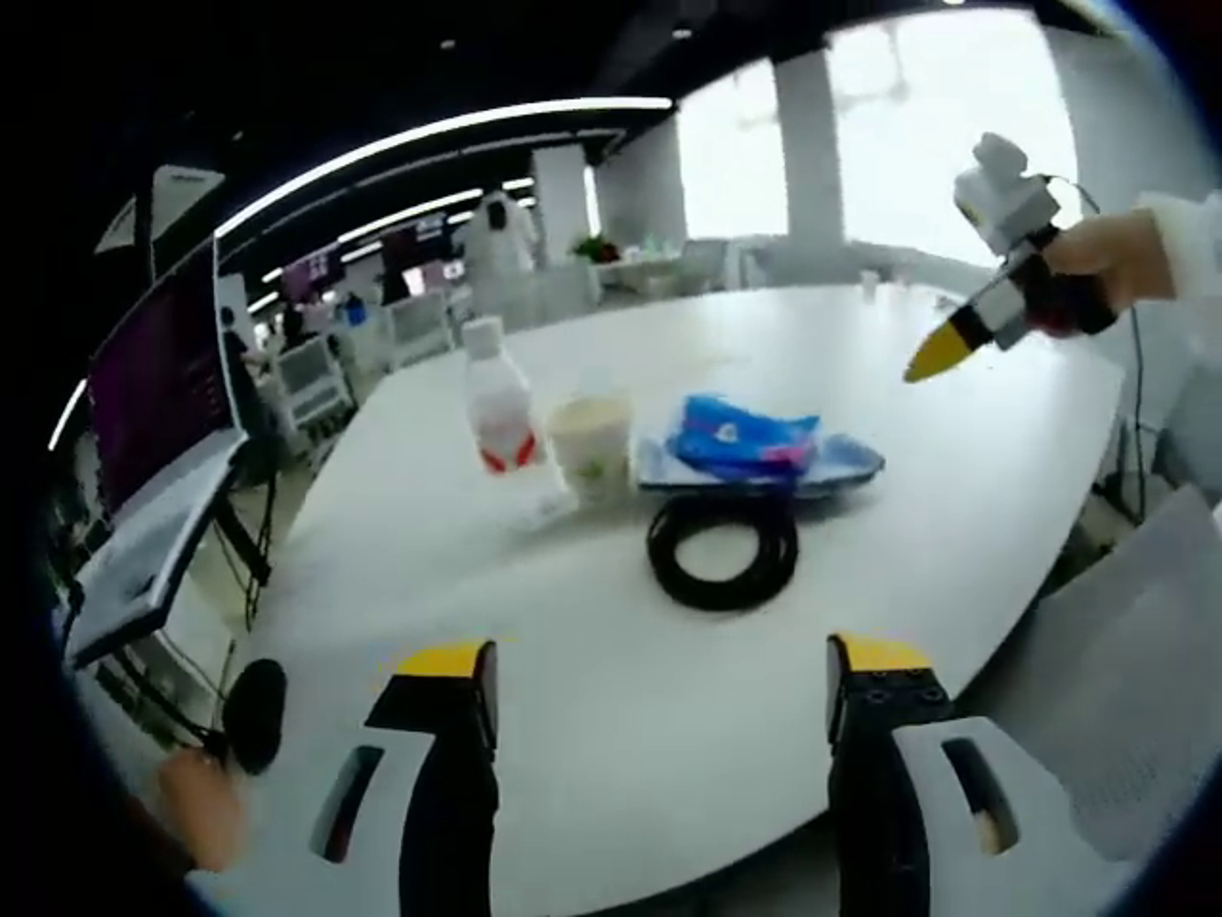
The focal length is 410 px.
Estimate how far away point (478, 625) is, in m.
0.255
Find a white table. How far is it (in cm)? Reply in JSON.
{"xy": [631, 746], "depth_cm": 17.9}
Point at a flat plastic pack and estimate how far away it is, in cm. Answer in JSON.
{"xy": [839, 463], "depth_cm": 33.2}
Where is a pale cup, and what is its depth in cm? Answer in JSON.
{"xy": [594, 446], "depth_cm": 31.2}
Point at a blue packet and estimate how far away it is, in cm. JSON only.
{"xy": [747, 436], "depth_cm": 36.9}
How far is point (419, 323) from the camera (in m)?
2.167
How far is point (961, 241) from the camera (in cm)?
159.7
